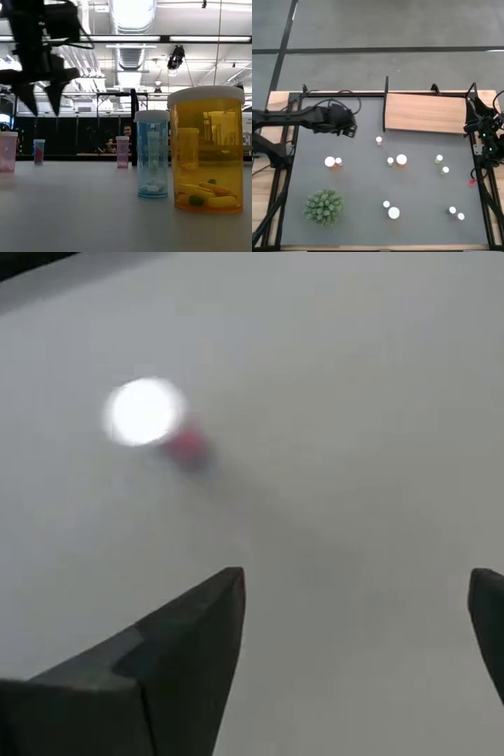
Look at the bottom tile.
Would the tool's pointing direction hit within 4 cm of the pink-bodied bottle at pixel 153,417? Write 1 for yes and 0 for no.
0
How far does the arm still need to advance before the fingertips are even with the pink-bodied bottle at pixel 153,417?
7.1 cm
